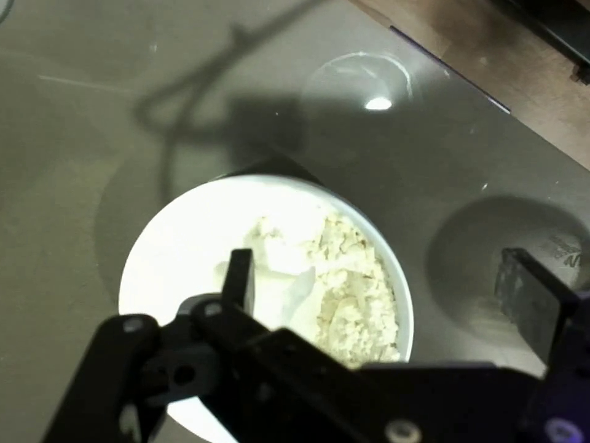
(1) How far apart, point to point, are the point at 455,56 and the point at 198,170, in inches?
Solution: 41.3 inches
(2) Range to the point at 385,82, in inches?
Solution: 11.2 inches
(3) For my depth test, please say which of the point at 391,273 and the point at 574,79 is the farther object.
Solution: the point at 574,79
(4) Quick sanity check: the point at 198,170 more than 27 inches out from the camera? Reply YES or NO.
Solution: NO
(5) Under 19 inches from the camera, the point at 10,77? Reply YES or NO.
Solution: YES
